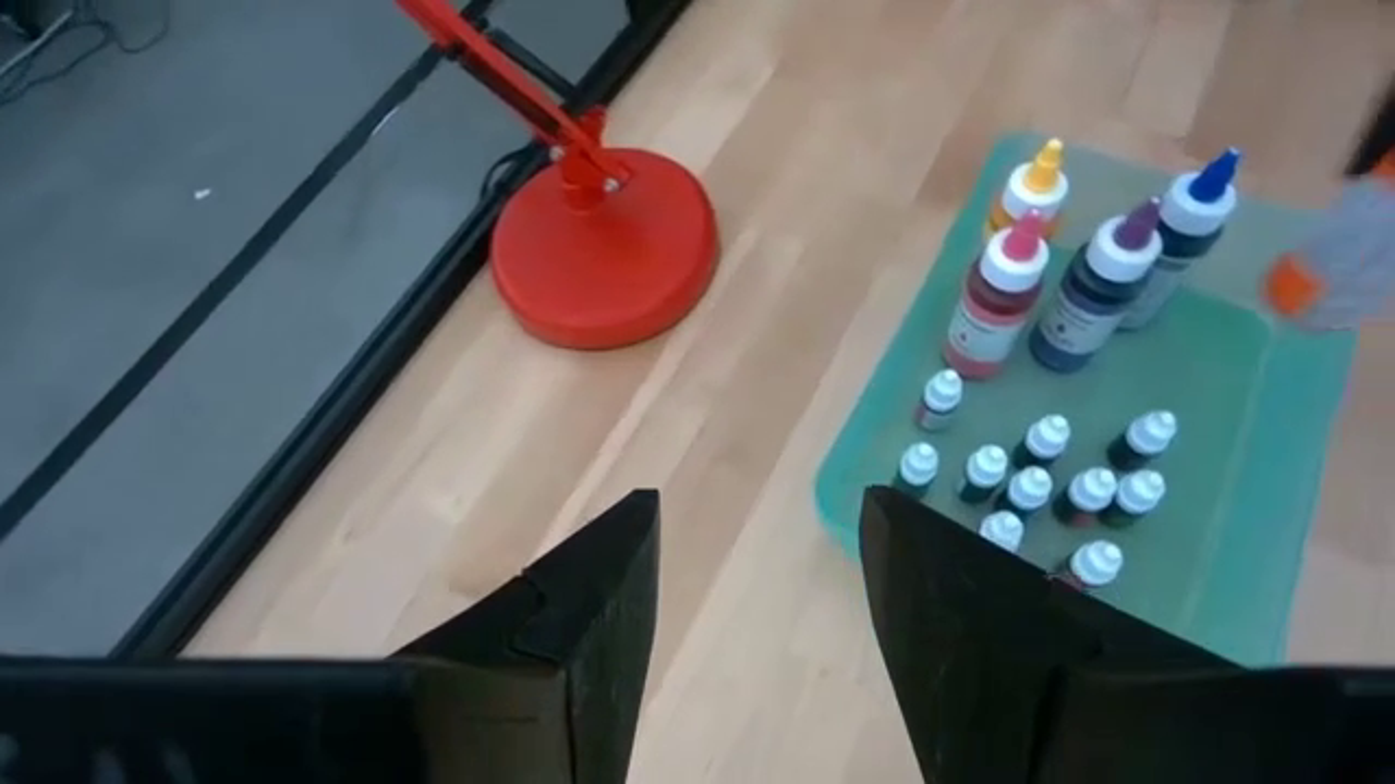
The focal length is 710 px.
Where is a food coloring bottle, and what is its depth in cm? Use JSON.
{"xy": [1106, 275], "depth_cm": 32.6}
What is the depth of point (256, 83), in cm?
201.9
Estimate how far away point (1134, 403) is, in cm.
38.5
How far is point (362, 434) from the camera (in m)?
0.43
